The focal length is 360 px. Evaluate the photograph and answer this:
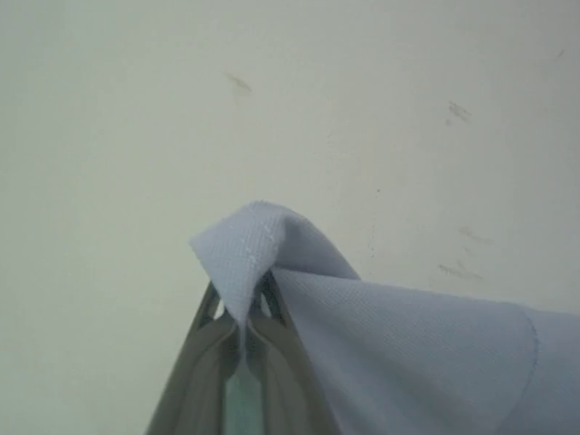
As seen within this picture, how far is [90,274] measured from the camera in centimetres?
24.5

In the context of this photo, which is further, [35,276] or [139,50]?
[35,276]

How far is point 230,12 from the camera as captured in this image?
8.28 inches

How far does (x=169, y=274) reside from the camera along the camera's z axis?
24.2 cm

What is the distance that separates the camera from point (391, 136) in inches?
8.98

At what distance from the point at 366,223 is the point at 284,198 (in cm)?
5.4

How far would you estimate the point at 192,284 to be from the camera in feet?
0.803

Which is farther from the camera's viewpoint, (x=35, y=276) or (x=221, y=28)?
(x=35, y=276)

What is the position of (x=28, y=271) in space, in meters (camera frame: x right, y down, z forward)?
(-0.199, 0.042, 0.252)

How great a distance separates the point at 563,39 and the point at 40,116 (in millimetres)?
328

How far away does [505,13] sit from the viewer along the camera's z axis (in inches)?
8.82

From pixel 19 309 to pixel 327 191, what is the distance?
23.6cm

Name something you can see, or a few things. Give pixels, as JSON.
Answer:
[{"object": "shirt", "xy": [430, 374]}]

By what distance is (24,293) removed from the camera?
246 mm

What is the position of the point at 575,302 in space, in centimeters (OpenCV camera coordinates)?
(18.4, 5.5, 24.4)

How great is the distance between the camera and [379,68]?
8.74 inches

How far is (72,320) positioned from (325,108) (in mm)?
221
